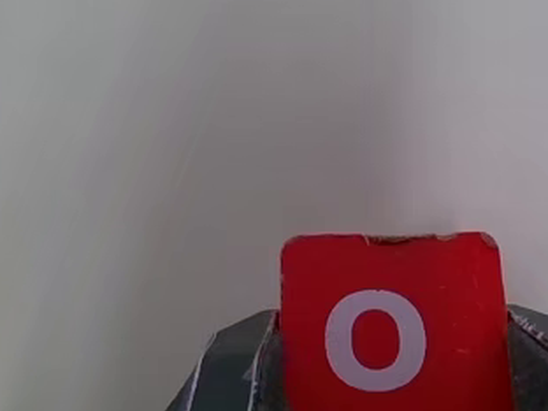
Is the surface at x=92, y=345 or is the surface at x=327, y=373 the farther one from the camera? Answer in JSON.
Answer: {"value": "surface at x=92, y=345"}
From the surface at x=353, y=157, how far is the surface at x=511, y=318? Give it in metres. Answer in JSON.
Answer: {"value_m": 0.043}
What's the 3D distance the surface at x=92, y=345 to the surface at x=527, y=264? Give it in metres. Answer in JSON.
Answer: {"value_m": 0.075}
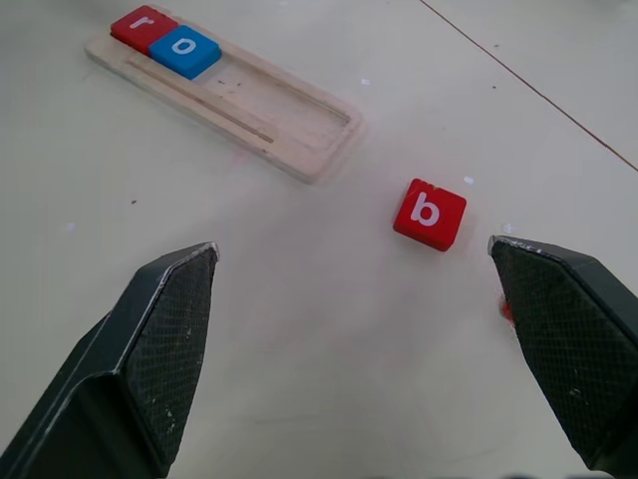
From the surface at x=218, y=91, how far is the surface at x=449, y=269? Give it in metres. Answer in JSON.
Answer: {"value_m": 0.168}
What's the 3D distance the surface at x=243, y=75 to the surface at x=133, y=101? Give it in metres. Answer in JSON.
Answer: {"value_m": 0.068}
